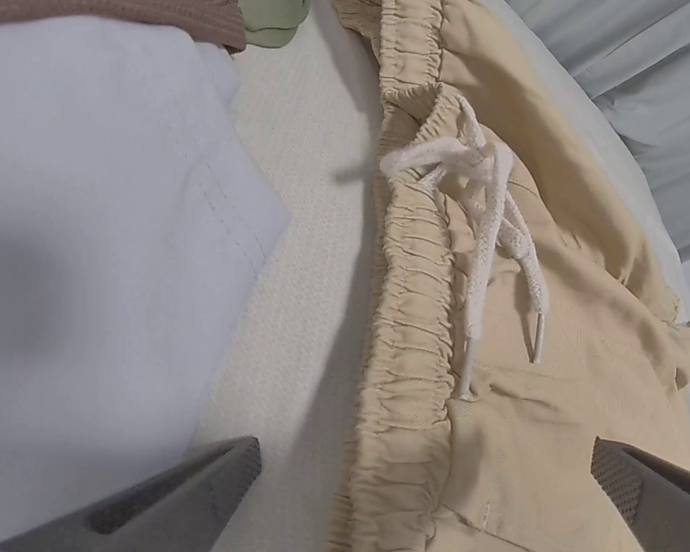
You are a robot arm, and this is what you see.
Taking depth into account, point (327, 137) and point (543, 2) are 1.18 metres apart.
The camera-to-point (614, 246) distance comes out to 0.20 metres.
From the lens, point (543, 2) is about 0.80 metres away.
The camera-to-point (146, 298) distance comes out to 0.07 metres.
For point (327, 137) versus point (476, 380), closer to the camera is point (476, 380).
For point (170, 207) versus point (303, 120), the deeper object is point (303, 120).
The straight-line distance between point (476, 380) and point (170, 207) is 0.11 metres.
